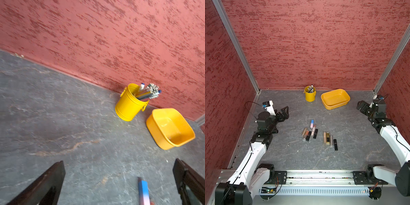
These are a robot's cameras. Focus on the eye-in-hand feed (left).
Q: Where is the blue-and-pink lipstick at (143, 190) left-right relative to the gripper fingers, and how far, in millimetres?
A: right: 67 millimetres
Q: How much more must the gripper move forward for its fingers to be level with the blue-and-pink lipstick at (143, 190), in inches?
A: approx. 4.5 inches
